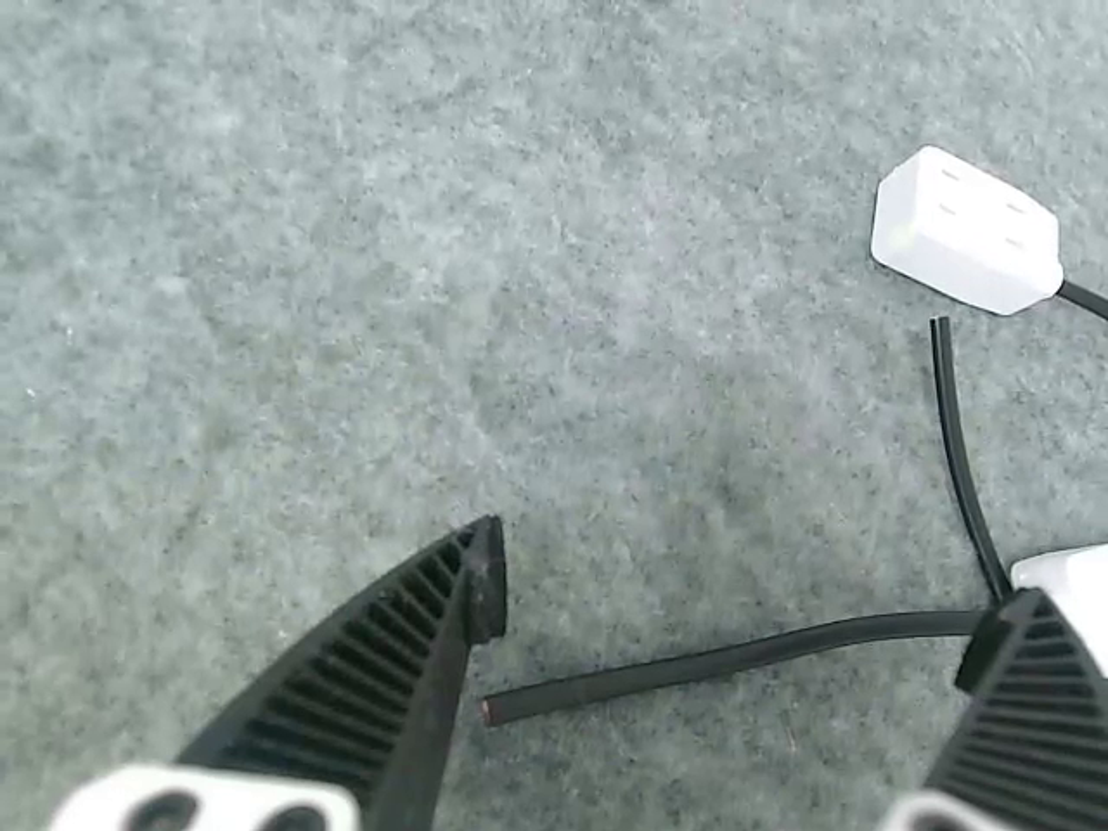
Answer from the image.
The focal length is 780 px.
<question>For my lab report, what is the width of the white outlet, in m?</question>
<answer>0.034</answer>
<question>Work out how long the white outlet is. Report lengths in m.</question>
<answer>0.055</answer>
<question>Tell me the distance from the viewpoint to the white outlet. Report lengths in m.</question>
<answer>0.207</answer>
